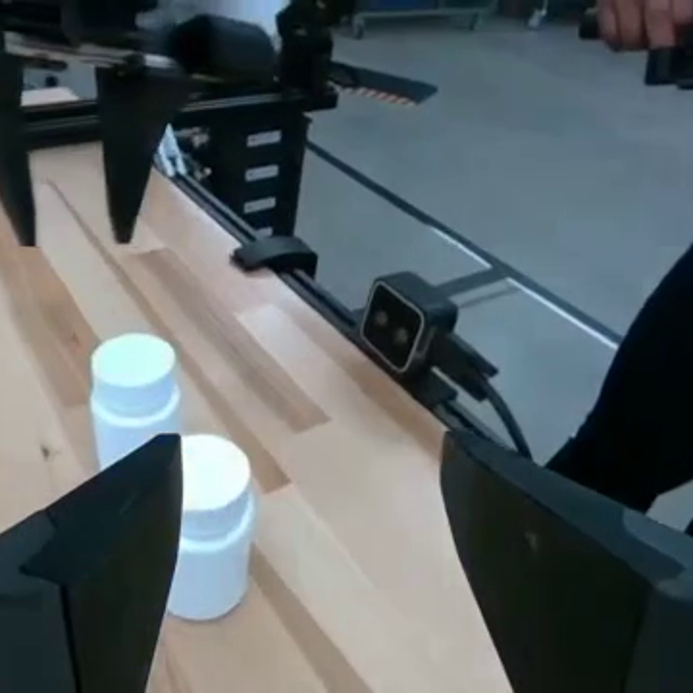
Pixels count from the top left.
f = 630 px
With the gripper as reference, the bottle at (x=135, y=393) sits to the left.
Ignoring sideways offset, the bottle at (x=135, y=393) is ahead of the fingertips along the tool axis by 14.1 cm.
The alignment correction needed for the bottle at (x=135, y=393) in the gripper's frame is 6.3 cm to the left and 4.9 cm down.
